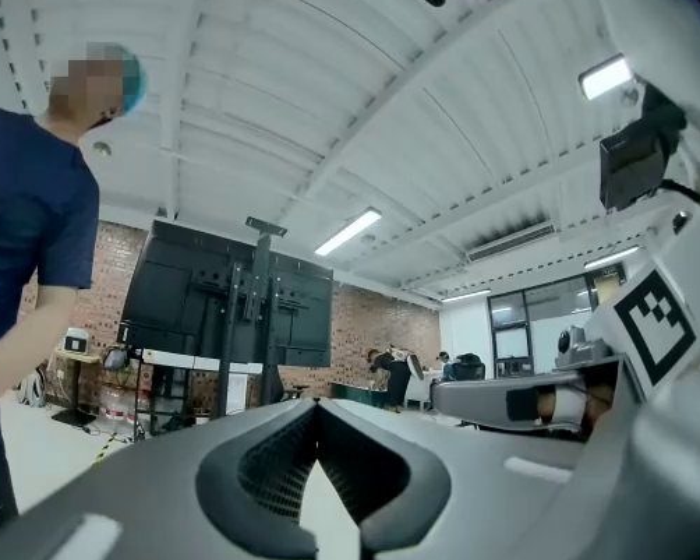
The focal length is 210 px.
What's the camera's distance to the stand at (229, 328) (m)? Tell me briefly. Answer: I'd estimate 0.8 m.
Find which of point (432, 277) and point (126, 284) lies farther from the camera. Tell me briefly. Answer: Point (432, 277) lies farther out.
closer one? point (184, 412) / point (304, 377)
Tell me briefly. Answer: That's point (184, 412).
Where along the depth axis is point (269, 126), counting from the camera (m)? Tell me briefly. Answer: Around 1.5 m.
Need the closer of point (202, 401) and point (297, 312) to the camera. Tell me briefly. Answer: Point (297, 312), I think.
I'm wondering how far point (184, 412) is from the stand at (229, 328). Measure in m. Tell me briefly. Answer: 1.8 m or so.
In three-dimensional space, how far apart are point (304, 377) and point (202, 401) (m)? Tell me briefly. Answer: About 1.5 m apart.
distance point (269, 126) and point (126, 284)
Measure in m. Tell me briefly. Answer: I get 2.4 m.
